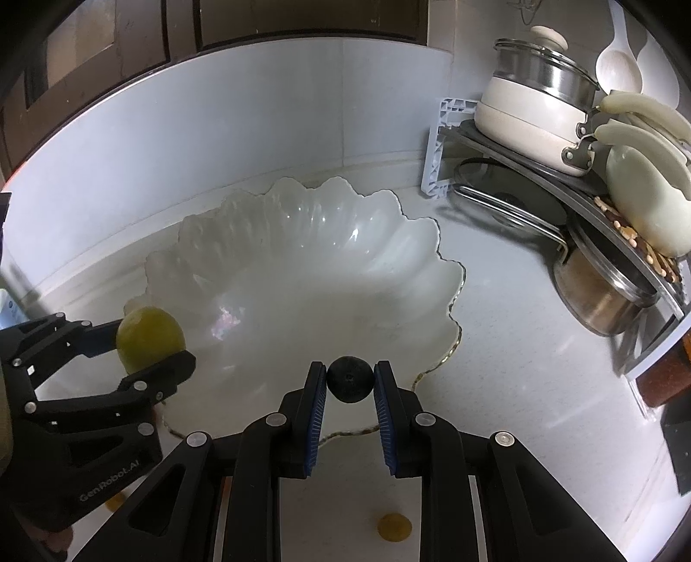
Operator: Moving leftward in the image from the small dark round fruit near (350,379), is the gripper heading away from or toward the round green fruit near (149,337)?
Robot: toward
Operator: When swapping the small dark round fruit near (350,379) and the round green fruit near (149,337), which object travels toward the left of the frame: the round green fruit near (149,337) or the small dark round fruit near (350,379)?
Robot: the small dark round fruit
